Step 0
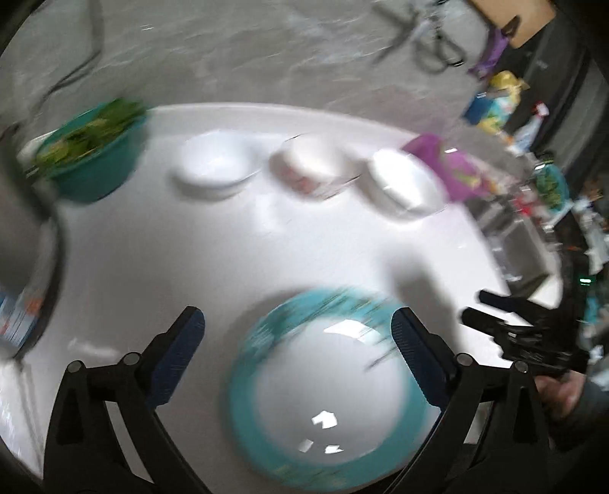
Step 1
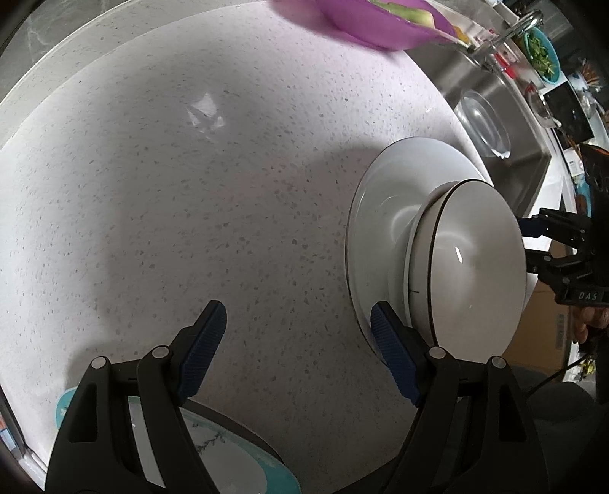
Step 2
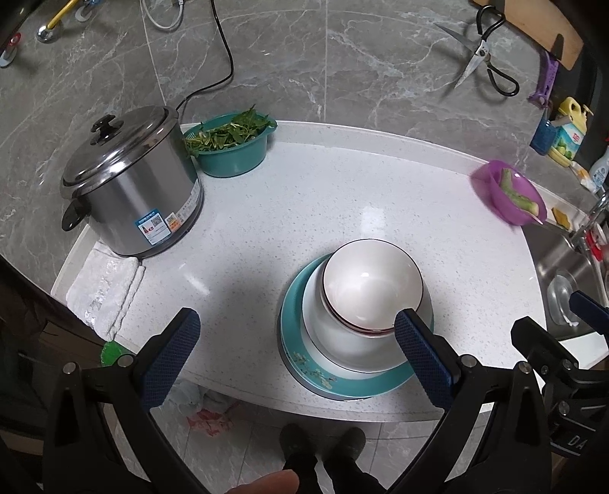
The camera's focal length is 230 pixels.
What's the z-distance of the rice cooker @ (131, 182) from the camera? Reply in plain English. Estimated at 0.257 m.
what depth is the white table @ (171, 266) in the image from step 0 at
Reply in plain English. The white table @ (171, 266) in the image from step 0 sits about 0.224 m away.
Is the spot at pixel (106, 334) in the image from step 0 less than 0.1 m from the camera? No.
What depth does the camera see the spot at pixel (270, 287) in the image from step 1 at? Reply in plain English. The depth is 0.143 m.
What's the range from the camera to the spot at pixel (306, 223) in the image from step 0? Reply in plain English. I'd say 0.299 m.
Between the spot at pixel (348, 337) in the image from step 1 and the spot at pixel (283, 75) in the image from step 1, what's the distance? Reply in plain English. 0.227 m or so.
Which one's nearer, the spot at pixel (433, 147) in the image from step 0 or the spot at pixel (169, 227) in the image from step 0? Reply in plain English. The spot at pixel (169, 227) in the image from step 0, I think.
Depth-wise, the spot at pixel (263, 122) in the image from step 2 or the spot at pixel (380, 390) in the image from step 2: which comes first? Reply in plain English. The spot at pixel (380, 390) in the image from step 2.
